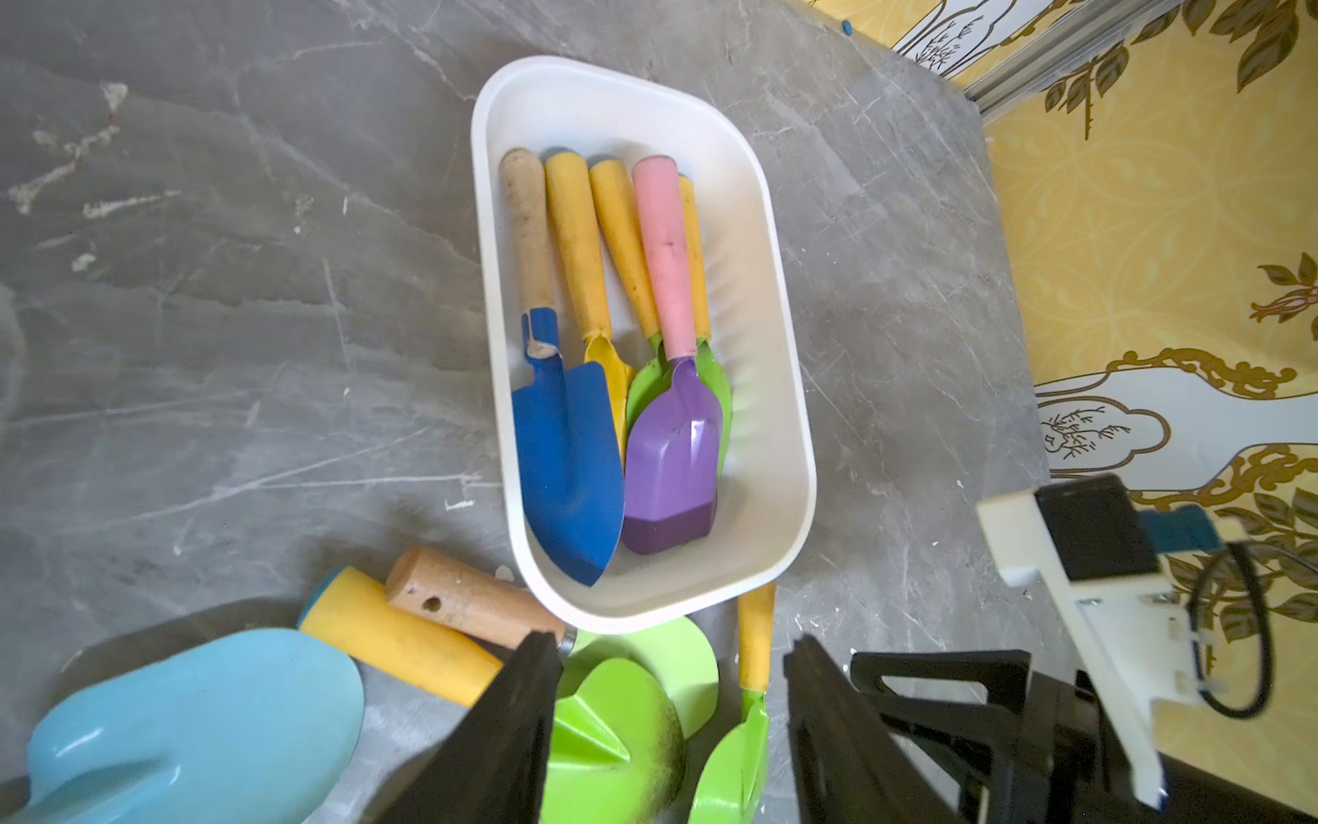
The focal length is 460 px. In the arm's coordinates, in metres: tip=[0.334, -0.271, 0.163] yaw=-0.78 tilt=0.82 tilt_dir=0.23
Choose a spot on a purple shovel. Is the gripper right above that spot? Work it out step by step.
Purple shovel: at (671, 456)
Where the gripper would land: (539, 587)
Offset right in the picture ≈ 0.074 m
Offset up in the picture ≈ 0.051 m
Picture right, in the arm's axes = (cos(yaw), sin(yaw)) = (cos(-0.78), sin(-0.78)) = (0.711, -0.703)
Picture up, in the arm's axes = (-sin(yaw), cos(yaw)) = (0.703, 0.711)
Move = offset right × picture right + offset up × picture up = 0.074 × (0.711, -0.703) + 0.051 × (0.703, 0.711) = (0.088, -0.016) m
New position = tip + move = (0.334, -0.271) + (0.088, -0.016) = (0.422, -0.287) m
Length of the move = √(0.088² + (-0.016)²) = 0.089 m
Lined up (within 0.02 m)? 0.089 ≥ 0.02, so no
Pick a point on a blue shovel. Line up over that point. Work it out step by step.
Blue shovel: at (570, 456)
Where the gripper would land: (539, 587)
Offset right in the picture ≈ 0.019 m
Offset up in the picture ≈ 0.049 m
Picture right, in the arm's axes = (cos(yaw), sin(yaw)) = (cos(-0.78), sin(-0.78)) = (0.711, -0.703)
Picture up, in the arm's axes = (-sin(yaw), cos(yaw)) = (0.703, 0.711)
Move = offset right × picture right + offset up × picture up = 0.019 × (0.711, -0.703) + 0.049 × (0.703, 0.711) = (0.048, 0.021) m
New position = tip + move = (0.334, -0.271) + (0.048, 0.021) = (0.382, -0.250) m
Length of the move = √(0.048² + 0.021²) = 0.052 m
Lined up already (within 0.02 m)? 0.052 ≥ 0.02, so no
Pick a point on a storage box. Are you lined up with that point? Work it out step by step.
Storage box: at (591, 107)
Where the gripper would land: (539, 587)
Offset right in the picture ≈ 0.021 m
Offset up in the picture ≈ 0.218 m
Picture right, in the arm's axes = (cos(yaw), sin(yaw)) = (cos(-0.78), sin(-0.78)) = (0.711, -0.703)
Picture up, in the arm's axes = (-sin(yaw), cos(yaw)) = (0.703, 0.711)
Move = offset right × picture right + offset up × picture up = 0.021 × (0.711, -0.703) + 0.218 × (0.703, 0.711) = (0.168, 0.140) m
New position = tip + move = (0.334, -0.271) + (0.168, 0.140) = (0.502, -0.131) m
Length of the move = √(0.168² + 0.140²) = 0.219 m
Lined up (within 0.02 m)? 0.219 ≥ 0.02, so no
